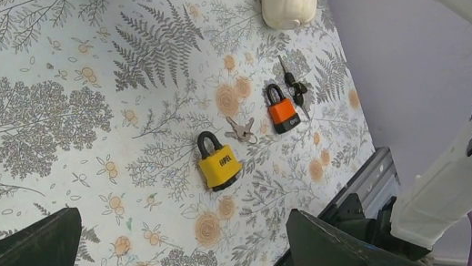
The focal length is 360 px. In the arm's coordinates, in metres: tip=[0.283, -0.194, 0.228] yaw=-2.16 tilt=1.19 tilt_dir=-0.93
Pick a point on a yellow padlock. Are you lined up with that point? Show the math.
Yellow padlock: at (219, 167)
Going straight down, the gripper lands at: (32, 230)
Error right in the image ≈ 0.193 m
Error up in the image ≈ 0.078 m
Image right, in the arm's axes = (cos(yaw), sin(yaw)) = (cos(-2.16), sin(-2.16)) = (-0.556, -0.831)
Image up, in the arm's axes = (-sin(yaw), cos(yaw)) = (0.831, -0.556)
Move = error right * image right + error up * image up = 0.193 * (-0.556, -0.831) + 0.078 * (0.831, -0.556) = (-0.042, -0.204) m
New position = tip + move = (0.283, -0.194) + (-0.042, -0.204) = (0.241, -0.398) m
Distance to move = sqrt((-0.042)^2 + (-0.204)^2) = 0.208 m
Lined up (within 0.02 m)? 0.208 >= 0.02, so no
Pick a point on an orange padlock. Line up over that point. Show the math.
Orange padlock: at (284, 116)
Going straight down, the gripper lands at: (32, 230)
Error right in the image ≈ 0.328 m
Error up in the image ≈ 0.173 m
Image right, in the arm's axes = (cos(yaw), sin(yaw)) = (cos(-2.16), sin(-2.16)) = (-0.556, -0.831)
Image up, in the arm's axes = (-sin(yaw), cos(yaw)) = (0.831, -0.556)
Move = error right * image right + error up * image up = 0.328 * (-0.556, -0.831) + 0.173 * (0.831, -0.556) = (-0.039, -0.369) m
New position = tip + move = (0.283, -0.194) + (-0.039, -0.369) = (0.244, -0.563) m
Distance to move = sqrt((-0.039)^2 + (-0.369)^2) = 0.371 m
Lined up before the move (within 0.02 m)? 0.371 >= 0.02, so no
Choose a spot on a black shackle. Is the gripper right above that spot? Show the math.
Black shackle: at (205, 135)
Going straight down, the gripper lands at: (32, 230)
Error right in the image ≈ 0.185 m
Error up in the image ≈ 0.118 m
Image right, in the arm's axes = (cos(yaw), sin(yaw)) = (cos(-2.16), sin(-2.16)) = (-0.556, -0.831)
Image up, in the arm's axes = (-sin(yaw), cos(yaw)) = (0.831, -0.556)
Move = error right * image right + error up * image up = 0.185 * (-0.556, -0.831) + 0.118 * (0.831, -0.556) = (-0.005, -0.219) m
New position = tip + move = (0.283, -0.194) + (-0.005, -0.219) = (0.278, -0.413) m
Distance to move = sqrt((-0.005)^2 + (-0.219)^2) = 0.219 m
Lined up (within 0.02 m)? 0.219 >= 0.02, so no
